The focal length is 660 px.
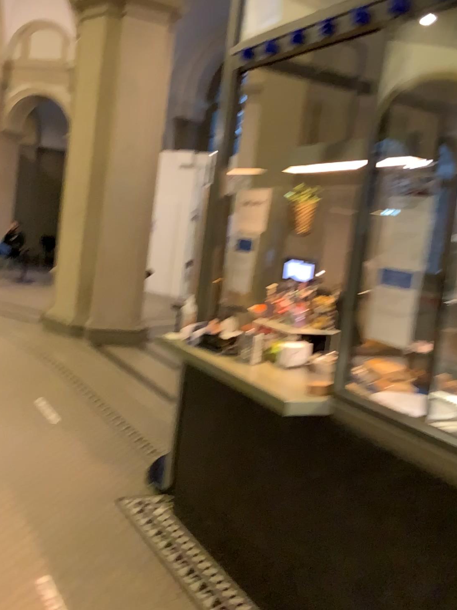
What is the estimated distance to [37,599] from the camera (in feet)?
8.90

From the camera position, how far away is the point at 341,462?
2430mm

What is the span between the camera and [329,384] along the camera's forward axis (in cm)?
272

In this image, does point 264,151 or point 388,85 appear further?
point 264,151

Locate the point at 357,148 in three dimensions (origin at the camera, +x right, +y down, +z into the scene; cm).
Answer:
(73, -89, 376)

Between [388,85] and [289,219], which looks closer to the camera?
[388,85]

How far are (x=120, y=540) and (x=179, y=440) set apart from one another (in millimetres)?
598

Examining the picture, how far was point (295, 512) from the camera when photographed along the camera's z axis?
2641 millimetres

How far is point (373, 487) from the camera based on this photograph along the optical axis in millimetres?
2282

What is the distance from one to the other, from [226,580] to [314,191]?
2.39 m

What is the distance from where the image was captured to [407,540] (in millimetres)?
2131

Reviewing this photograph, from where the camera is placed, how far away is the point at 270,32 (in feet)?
9.84

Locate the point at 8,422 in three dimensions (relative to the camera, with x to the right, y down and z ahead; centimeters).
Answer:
(-158, 84, 475)

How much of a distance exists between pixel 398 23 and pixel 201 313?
1848mm

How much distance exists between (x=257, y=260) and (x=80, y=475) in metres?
1.77

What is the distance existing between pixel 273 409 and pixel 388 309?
569mm

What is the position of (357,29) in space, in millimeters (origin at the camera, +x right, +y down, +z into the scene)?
(486, -1035, 2473)

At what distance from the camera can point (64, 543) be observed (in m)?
3.18

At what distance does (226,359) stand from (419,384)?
2.96 ft

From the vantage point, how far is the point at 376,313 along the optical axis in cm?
242
